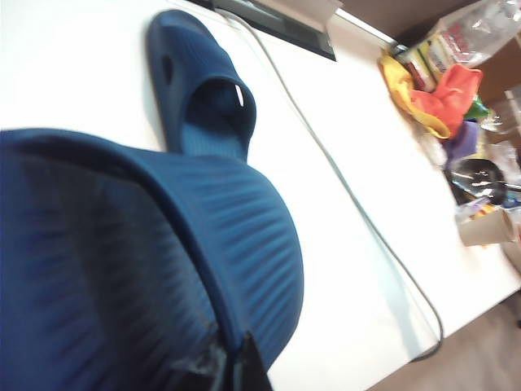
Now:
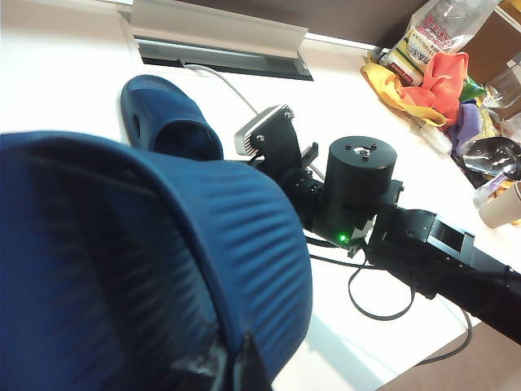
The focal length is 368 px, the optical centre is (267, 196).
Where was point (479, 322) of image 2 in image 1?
[450, 333]
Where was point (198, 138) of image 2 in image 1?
[225, 100]
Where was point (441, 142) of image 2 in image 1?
[437, 154]
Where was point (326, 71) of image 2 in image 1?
[347, 53]
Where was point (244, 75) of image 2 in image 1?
[274, 37]
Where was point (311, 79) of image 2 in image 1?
[333, 59]
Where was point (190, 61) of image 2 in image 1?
[222, 6]
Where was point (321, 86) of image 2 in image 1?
[341, 69]
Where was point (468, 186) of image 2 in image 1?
[451, 202]
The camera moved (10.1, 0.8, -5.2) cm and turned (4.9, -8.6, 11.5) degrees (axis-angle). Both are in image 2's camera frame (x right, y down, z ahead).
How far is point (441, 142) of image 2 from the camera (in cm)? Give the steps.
Same point in image 1: (437, 154)
Lens distortion: small
With the camera's turn undone = (437, 154) rotated by (-4.9, 8.6, -11.5) degrees = (497, 142)
Parallax in x = 497 − 441 = 56 px
Pixels from centre = 497 − 267 = 230 px
Depth = (focal length × move right − pixels from centre × move ahead) / parallax = (368 × 10.1 − 230 × (-5.2)) / 56 = (3716.8 − (-1196)) / 56 = 4912.8 / 56 = 87.7 cm
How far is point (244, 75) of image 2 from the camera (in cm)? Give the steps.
Same point in image 1: (274, 37)
Lens distortion: small
With the camera's turn undone = (274, 37) rotated by (-4.9, 8.6, -11.5) degrees = (300, 68)
Parallax in x = 300 − 244 = 56 px
Pixels from centre = 300 − 267 = 33 px
Depth = (focal length × move right − pixels from centre × move ahead) / parallax = (368 × 10.1 − 33 × (-5.2)) / 56 = (3716.8 − (-171.6)) / 56 = 3888.4 / 56 = 69.4 cm
